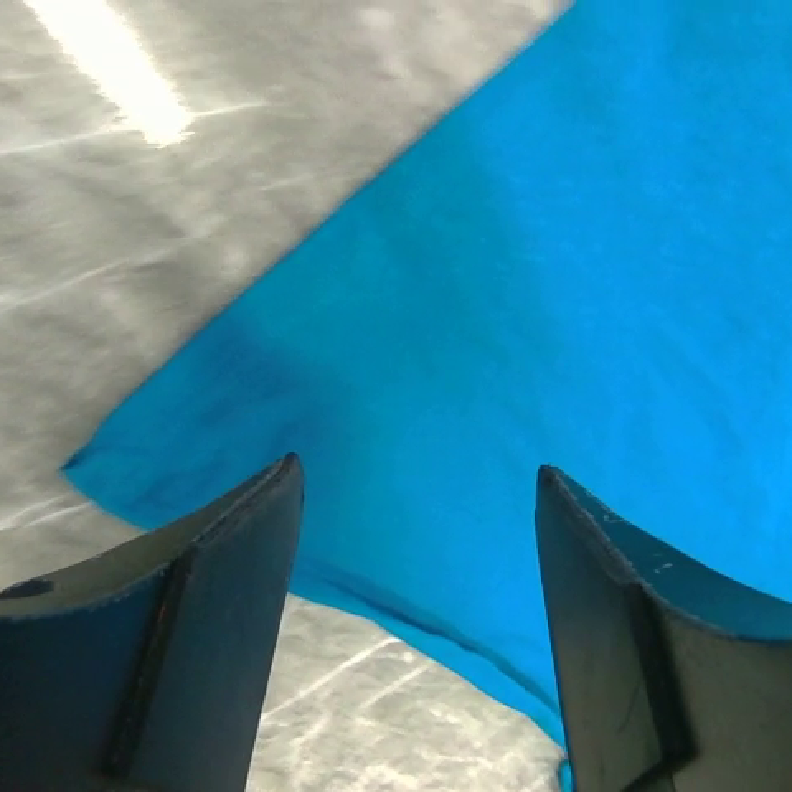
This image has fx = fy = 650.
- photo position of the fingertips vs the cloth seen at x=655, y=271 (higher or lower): lower
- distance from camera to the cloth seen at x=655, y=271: 0.301 m
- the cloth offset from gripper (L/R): 0.103 m right
